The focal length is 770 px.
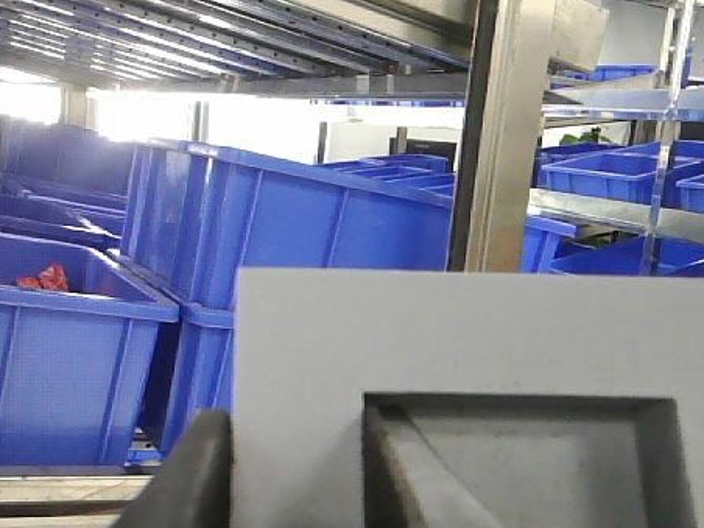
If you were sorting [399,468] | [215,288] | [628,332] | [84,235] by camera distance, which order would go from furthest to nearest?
[84,235] → [215,288] → [628,332] → [399,468]

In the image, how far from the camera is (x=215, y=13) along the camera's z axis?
3.026ft

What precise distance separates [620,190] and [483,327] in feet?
9.633

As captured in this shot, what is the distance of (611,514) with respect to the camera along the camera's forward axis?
12.1 cm

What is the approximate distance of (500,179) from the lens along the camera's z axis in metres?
0.769

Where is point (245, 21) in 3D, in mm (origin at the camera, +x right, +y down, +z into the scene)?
(-132, -301, 951)

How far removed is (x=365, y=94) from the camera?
117.2 centimetres

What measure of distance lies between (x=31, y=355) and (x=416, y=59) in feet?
2.011

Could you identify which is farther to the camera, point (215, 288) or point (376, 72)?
point (376, 72)

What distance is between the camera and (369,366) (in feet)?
0.374

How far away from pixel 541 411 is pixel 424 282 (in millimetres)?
27

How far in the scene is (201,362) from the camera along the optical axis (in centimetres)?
74.3

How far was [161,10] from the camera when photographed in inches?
37.58

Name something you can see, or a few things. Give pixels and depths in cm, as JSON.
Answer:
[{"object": "light gray matte block", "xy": [517, 340], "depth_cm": 11.9}]

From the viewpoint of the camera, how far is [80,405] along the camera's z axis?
697 mm

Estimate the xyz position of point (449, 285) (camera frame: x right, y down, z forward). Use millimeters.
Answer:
(15, 3, 120)

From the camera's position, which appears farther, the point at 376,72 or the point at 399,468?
the point at 376,72

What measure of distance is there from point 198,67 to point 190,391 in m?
0.839
